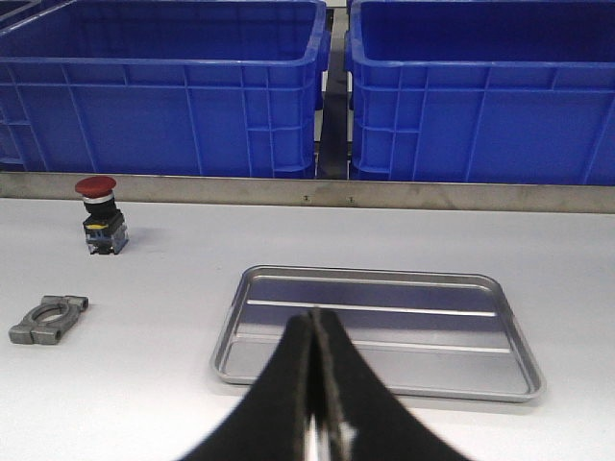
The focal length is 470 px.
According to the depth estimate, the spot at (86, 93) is 529 millimetres from the camera.
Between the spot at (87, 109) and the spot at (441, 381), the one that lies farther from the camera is the spot at (87, 109).
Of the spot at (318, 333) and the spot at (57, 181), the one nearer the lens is the spot at (318, 333).
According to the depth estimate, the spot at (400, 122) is 517 millimetres from the camera.
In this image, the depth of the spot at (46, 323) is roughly 377 millimetres.
